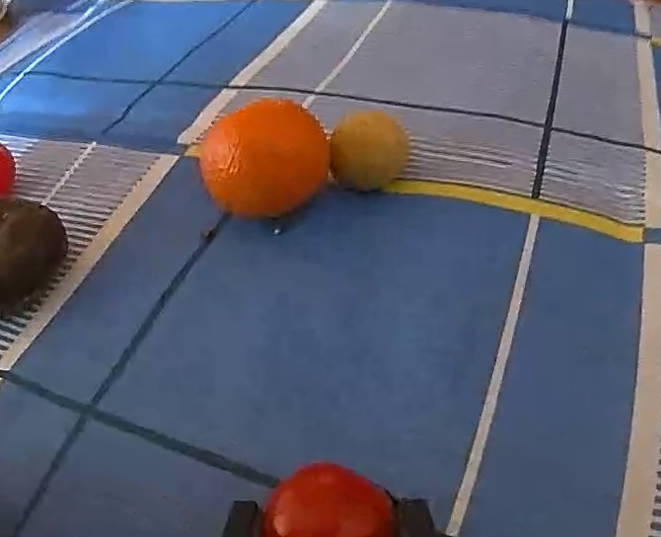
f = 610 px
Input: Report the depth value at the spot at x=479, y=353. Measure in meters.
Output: 0.149
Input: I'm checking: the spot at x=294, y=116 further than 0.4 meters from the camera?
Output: no
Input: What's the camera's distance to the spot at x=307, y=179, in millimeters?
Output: 177
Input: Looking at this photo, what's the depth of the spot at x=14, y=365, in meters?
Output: 0.160
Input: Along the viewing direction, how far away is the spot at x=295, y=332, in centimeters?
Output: 15.9
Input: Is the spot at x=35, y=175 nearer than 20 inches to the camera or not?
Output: yes
